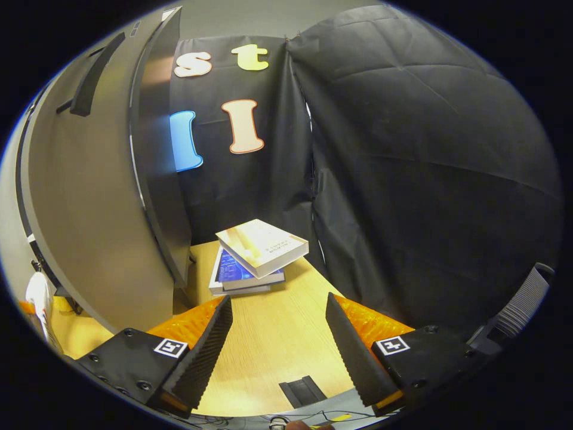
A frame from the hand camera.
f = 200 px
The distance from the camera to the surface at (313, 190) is 93.7 centimeters.
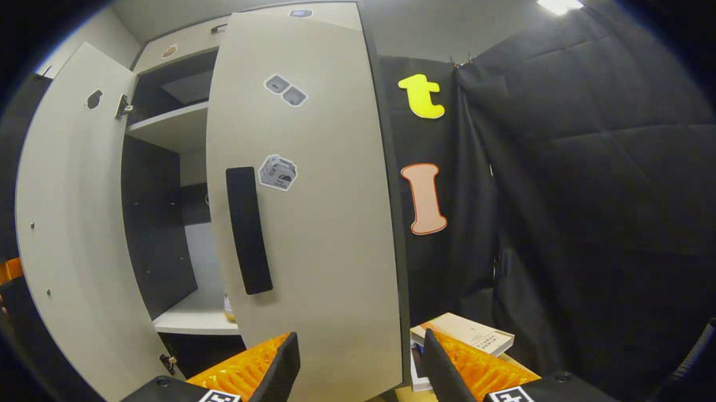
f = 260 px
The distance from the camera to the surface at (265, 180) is 29.0 centimeters.
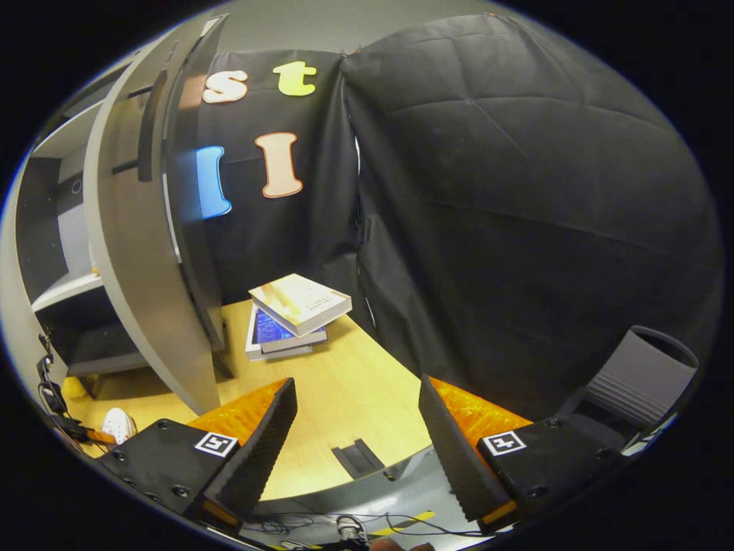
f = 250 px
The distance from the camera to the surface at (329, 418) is 36.5 centimeters.
